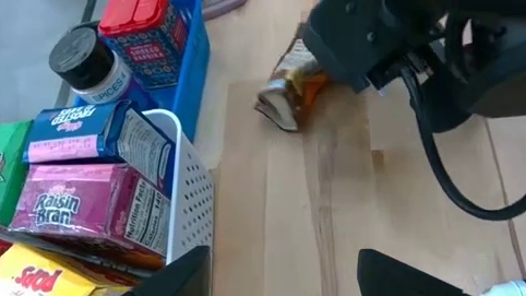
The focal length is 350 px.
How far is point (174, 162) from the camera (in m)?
0.253
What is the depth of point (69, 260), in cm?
20.0
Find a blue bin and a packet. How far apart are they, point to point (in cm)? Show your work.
Blue bin: at (178, 98), depth: about 29.5 cm
Packet: at (297, 82), depth: about 29.1 cm
Difference across the image: about 10.0 cm
Depth difference = 29.5 - 29.1 = 0.4 cm
Straight-line distance = sqrt(difference across the image^2 + depth difference^2) = sqrt(10.0^2 + 0.4^2) = 10.0 cm
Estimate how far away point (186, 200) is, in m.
0.241
